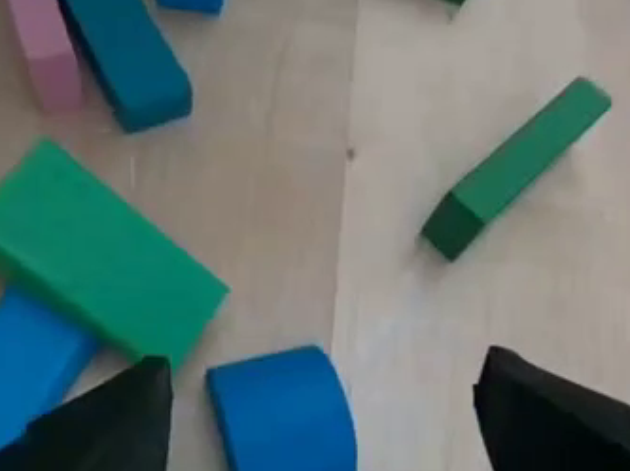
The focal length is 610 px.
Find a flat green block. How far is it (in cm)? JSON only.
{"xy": [95, 252], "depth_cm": 14.8}
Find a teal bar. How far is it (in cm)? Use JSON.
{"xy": [116, 38], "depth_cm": 19.7}
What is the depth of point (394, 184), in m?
0.205
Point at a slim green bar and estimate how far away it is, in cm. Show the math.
Pixel: (519, 165)
Edge pixels: (498, 147), (532, 182)
Apparent size = √((532 − 498)² + (182 − 147)²) = 49 px
True size ≈ 1.5 cm
Distance = focal length × true size ÷ apparent size = 610 × 1.5 ÷ 49 = 18.7 cm
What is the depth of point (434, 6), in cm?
24.7
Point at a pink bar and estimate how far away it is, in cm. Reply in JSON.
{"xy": [38, 16], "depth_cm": 18.4}
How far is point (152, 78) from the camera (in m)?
0.193
